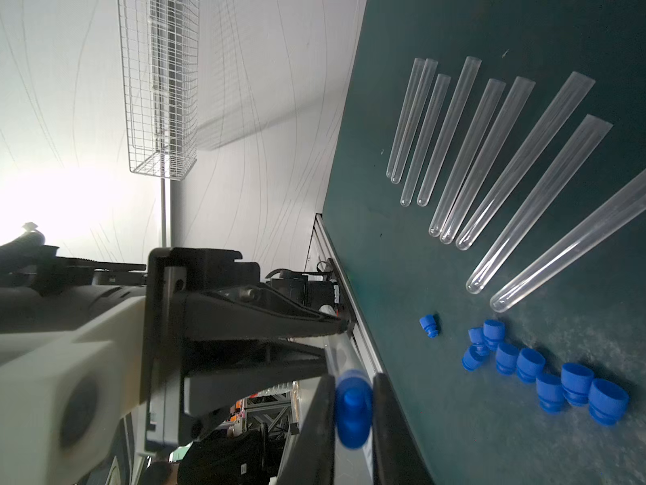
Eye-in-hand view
**From this vantage point, how far off is pixel <556, 270>, in cm?**
17.7 cm

**Please tell me the depth of pixel <405, 135> as seen from the camera. In cm, please.**
37.6 cm

**For my depth test, please say which of pixel <138, 238> and pixel <313, 404> is the farther object.**
pixel <138, 238>

**Pixel <480, 348>: less than 54 cm from camera? Write 1 for yes and 0 for no.**
1

**So how far away from us is pixel <191, 20> in this picture, in cm?**
55.3 cm

**Between pixel <138, 238> and pixel <51, 154>, how far is it, in cm?**
22.6 cm

**I'd like the distance from the camera to pixel <51, 154>. In cm, please.**
64.2 cm

**Next, the distance between pixel <313, 404> and pixel <405, 135>. In cm, please.**
37.1 cm

